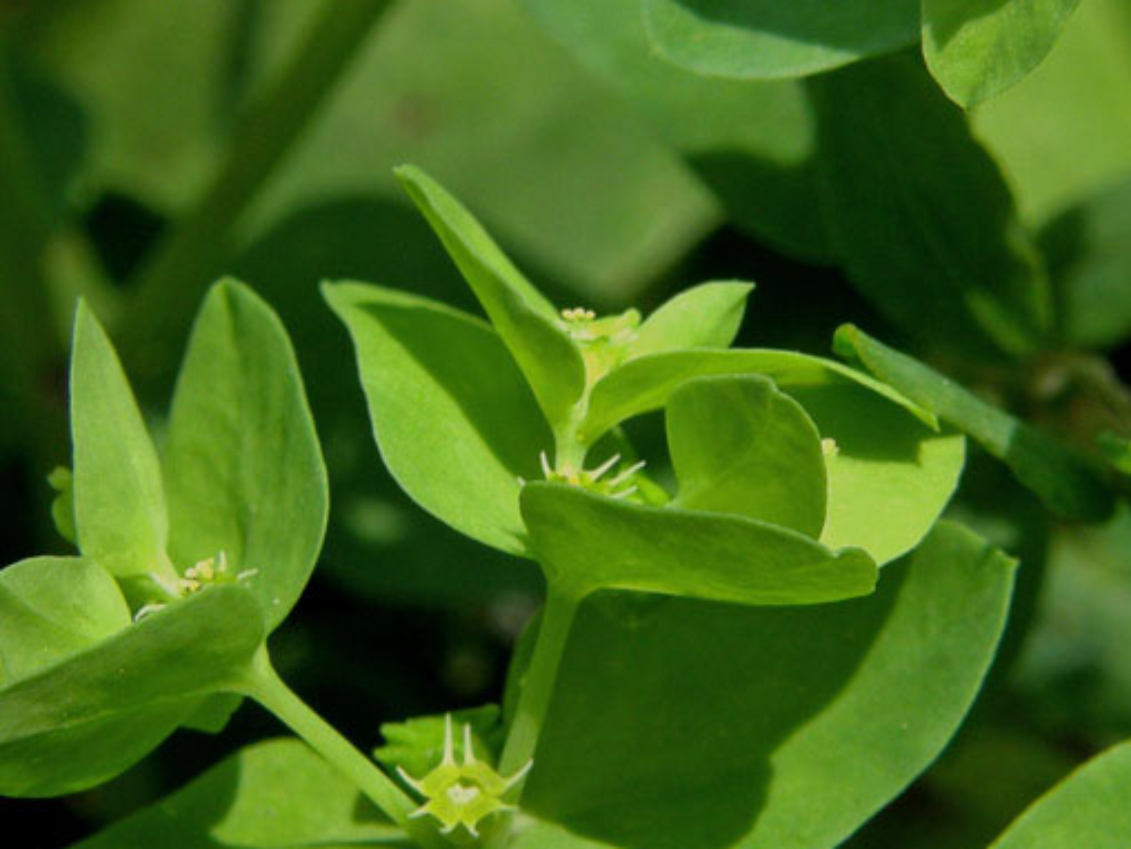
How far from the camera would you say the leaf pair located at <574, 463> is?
Close to 73 millimetres.
